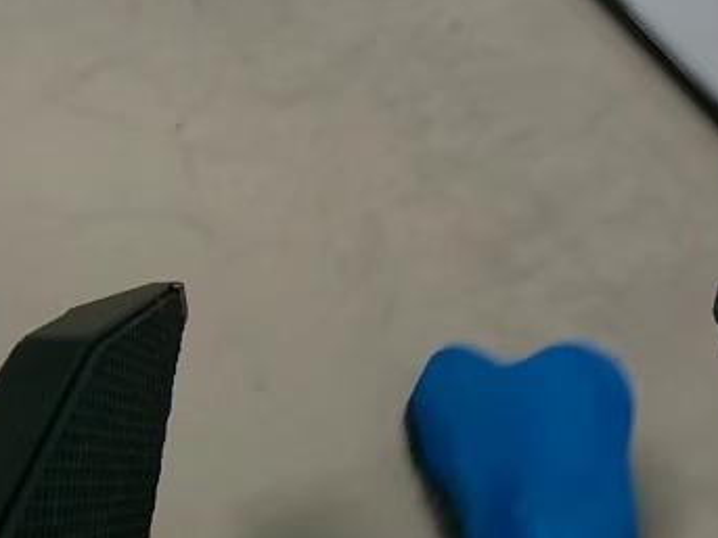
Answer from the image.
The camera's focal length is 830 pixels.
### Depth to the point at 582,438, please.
~129 mm.

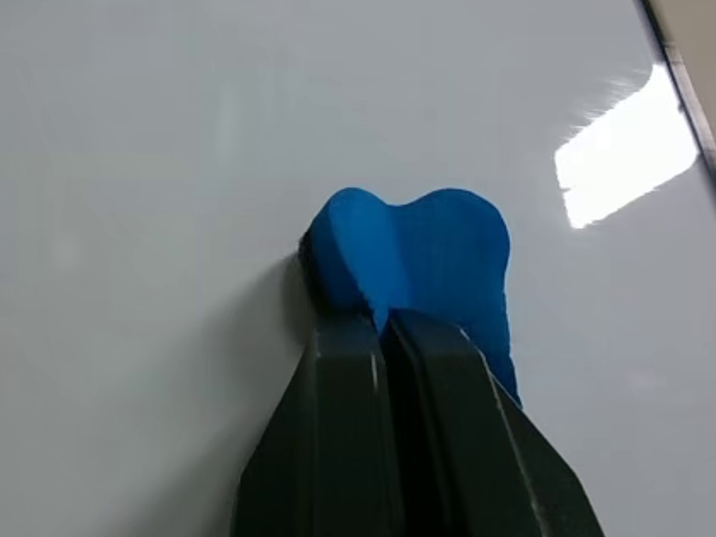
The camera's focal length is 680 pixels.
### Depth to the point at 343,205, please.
~106 mm.

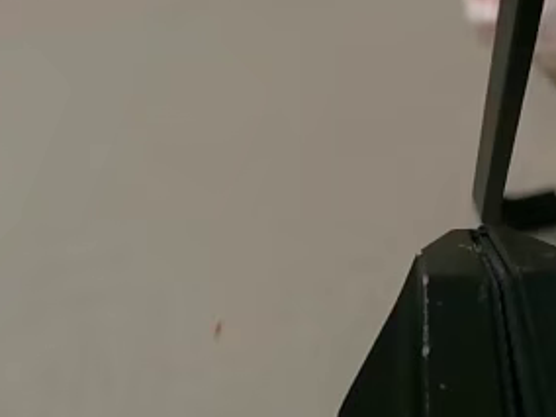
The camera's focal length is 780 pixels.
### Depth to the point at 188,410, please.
~196 mm.

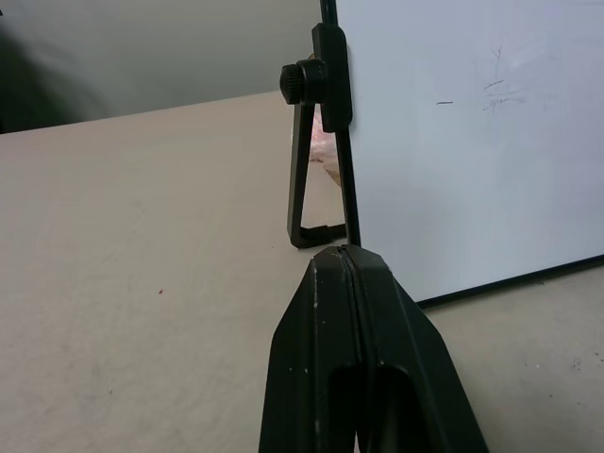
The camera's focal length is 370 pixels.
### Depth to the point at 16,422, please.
~148 mm.

